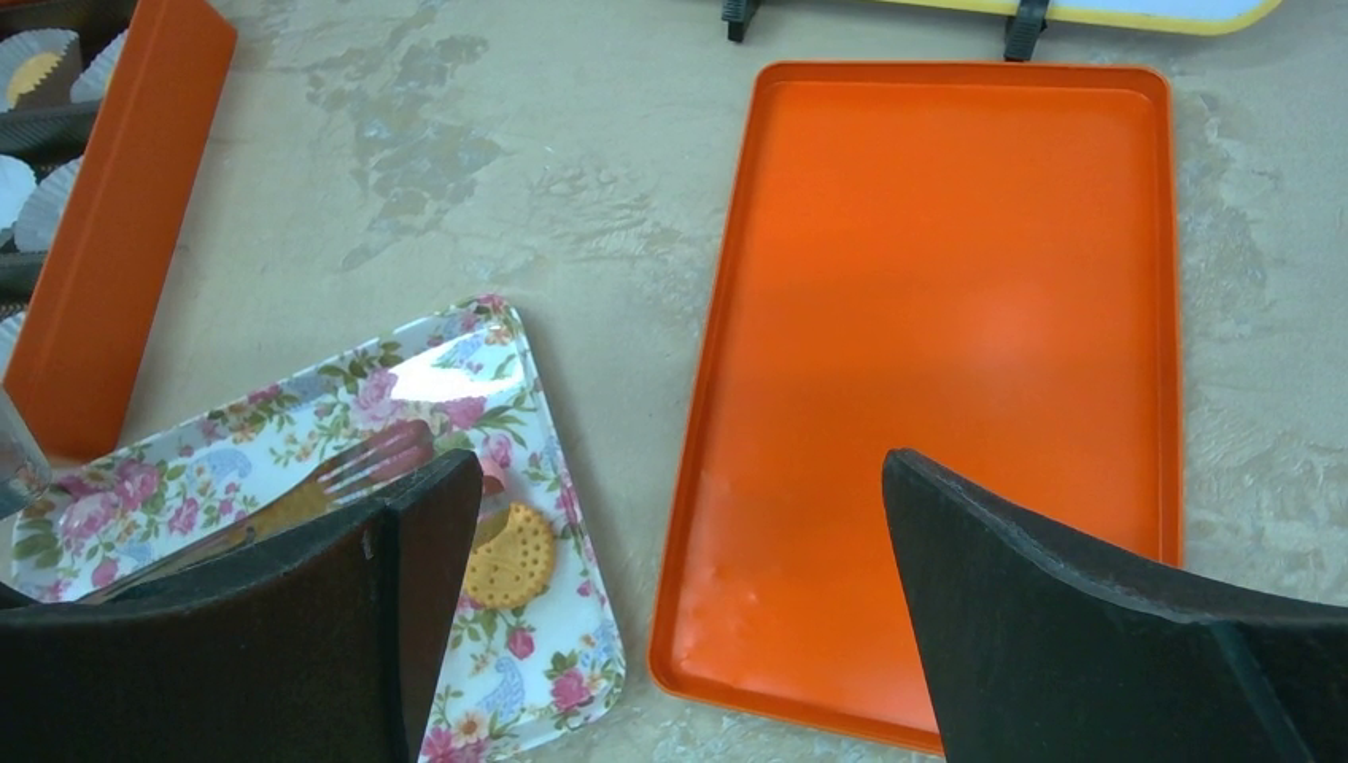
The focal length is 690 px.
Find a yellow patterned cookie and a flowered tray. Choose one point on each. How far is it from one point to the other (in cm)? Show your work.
Yellow patterned cookie: pixel (507, 576), depth: about 30.7 cm
Flowered tray: pixel (531, 674), depth: about 30.2 cm
Gap in the image plane: about 4.4 cm
Depth gap = 30.7 - 30.2 = 0.5 cm
Distance = sqrt(gap in the image plane^2 + depth gap^2) = sqrt(4.4^2 + 0.5^2) = 4.4 cm
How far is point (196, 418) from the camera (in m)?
0.362
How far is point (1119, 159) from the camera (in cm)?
33.0
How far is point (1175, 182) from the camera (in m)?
0.322
